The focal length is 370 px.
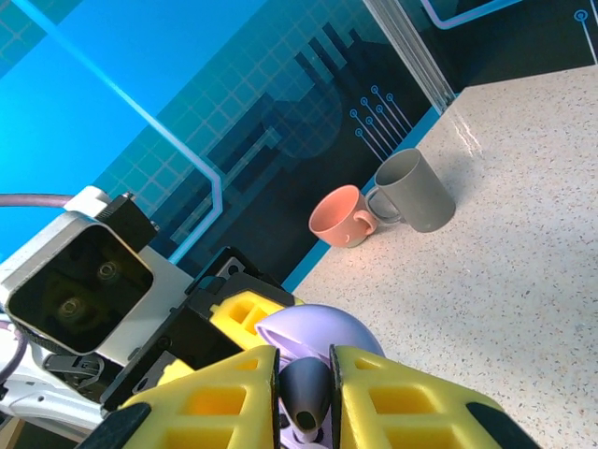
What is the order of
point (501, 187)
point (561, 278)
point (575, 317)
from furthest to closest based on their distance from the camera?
point (501, 187) > point (561, 278) > point (575, 317)

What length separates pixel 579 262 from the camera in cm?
39.0

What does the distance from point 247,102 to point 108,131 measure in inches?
10.01

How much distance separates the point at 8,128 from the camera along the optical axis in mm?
577

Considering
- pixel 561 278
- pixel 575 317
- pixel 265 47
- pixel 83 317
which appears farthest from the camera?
pixel 265 47

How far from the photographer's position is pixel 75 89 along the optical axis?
59.9 cm

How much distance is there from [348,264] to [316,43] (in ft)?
1.474

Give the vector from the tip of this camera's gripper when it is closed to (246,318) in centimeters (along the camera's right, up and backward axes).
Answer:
(-2.3, -0.1, -5.2)

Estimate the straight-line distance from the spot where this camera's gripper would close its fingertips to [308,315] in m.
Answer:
0.016

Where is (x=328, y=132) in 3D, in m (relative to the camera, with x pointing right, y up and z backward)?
(0.060, 0.207, -0.789)

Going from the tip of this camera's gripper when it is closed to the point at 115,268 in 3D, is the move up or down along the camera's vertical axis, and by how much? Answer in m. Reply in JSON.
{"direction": "up", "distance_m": 0.018}

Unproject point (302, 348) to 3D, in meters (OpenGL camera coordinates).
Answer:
(0.001, -0.034, -0.102)

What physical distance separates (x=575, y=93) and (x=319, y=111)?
1.450ft

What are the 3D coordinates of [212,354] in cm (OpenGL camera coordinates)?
(-4.1, -6.0, -17.2)

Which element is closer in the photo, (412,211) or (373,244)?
(412,211)

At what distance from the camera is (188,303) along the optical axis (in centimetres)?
16.6

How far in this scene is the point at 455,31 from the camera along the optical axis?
2.349 feet

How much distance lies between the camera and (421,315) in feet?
1.596

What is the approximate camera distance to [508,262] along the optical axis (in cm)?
45.0

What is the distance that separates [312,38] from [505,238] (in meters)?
0.531

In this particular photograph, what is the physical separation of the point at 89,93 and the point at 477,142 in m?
0.677

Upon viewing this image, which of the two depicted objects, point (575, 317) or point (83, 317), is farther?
point (575, 317)

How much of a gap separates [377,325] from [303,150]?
40.6 cm

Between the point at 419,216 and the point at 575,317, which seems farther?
the point at 419,216

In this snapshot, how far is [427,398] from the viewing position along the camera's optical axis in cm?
6.6

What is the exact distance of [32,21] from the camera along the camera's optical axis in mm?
561

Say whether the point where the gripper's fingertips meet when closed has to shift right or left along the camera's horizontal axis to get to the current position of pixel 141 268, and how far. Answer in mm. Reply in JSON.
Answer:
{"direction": "left", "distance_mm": 68}
